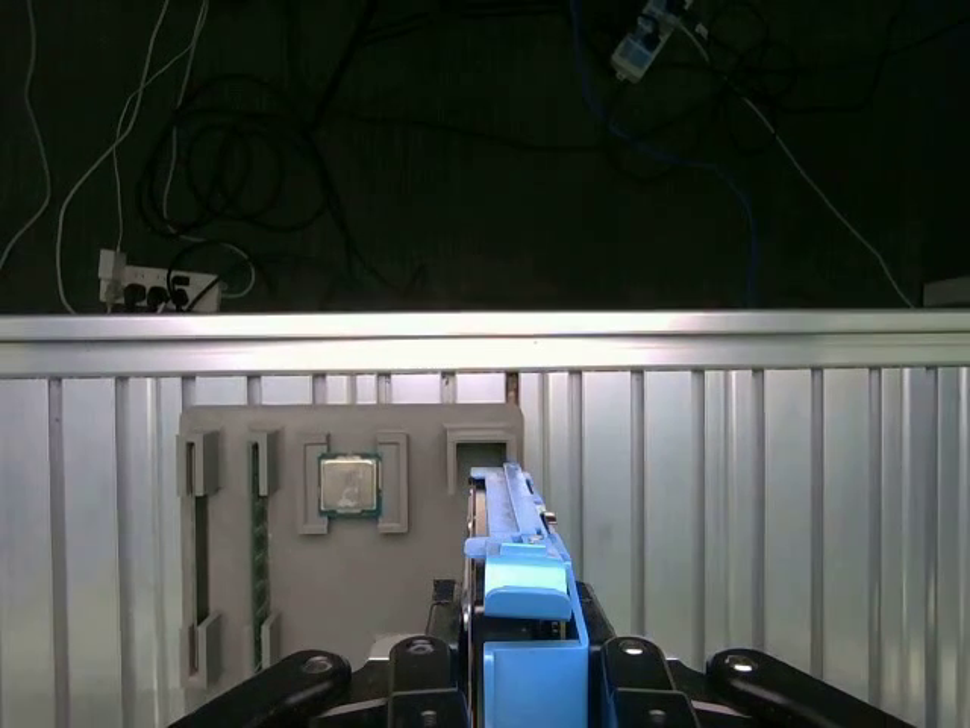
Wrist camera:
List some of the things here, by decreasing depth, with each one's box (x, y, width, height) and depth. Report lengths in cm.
black cable: [650, 0, 153, 156], 120.8 cm
black cable: [708, 0, 262, 121], 120.6 cm
blue cable: [570, 0, 189, 308], 119.8 cm
black cable: [332, 109, 270, 46], 119.6 cm
white power strip: [611, 0, 82, 83], 118.4 cm
black cable: [359, 12, 73, 37], 117.9 cm
black cable: [138, 74, 191, 163], 117.6 cm
black cable: [308, 0, 71, 130], 117.5 cm
white power strip: [99, 250, 122, 62], 116.5 cm
silver CPU processor: [320, 455, 60, 62], 34.9 cm

